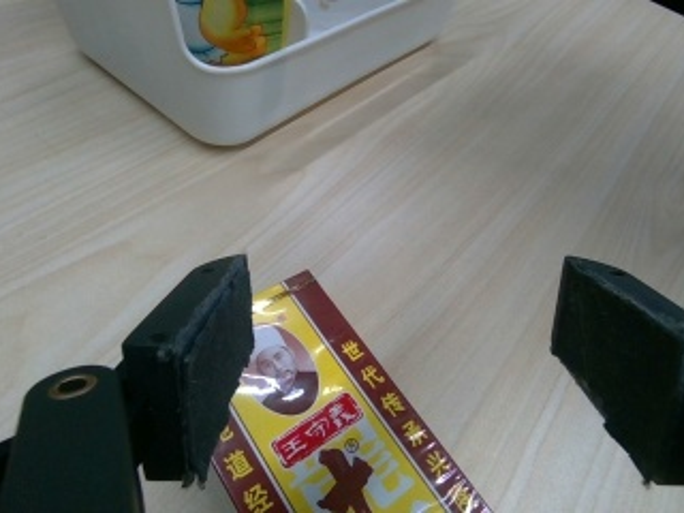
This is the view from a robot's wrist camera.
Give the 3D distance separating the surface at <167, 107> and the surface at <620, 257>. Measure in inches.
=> 9.4in
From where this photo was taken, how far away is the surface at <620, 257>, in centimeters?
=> 23.4cm
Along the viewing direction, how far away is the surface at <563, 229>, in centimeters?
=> 24.0cm
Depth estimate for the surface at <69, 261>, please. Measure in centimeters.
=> 18.8cm
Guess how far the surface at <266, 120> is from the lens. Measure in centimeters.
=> 23.2cm
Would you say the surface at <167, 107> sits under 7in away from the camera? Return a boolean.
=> false
